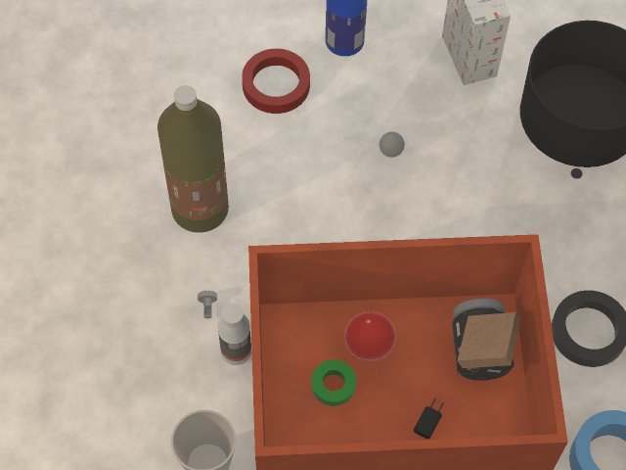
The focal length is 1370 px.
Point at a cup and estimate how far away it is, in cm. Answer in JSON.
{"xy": [203, 441], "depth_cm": 191.3}
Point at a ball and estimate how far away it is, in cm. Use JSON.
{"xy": [391, 144], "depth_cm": 211.3}
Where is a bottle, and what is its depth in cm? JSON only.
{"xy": [194, 162], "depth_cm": 189.6}
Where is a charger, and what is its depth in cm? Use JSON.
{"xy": [427, 421], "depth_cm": 192.4}
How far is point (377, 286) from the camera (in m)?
1.988
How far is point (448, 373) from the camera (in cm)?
197.5
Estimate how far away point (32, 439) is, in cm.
192.7
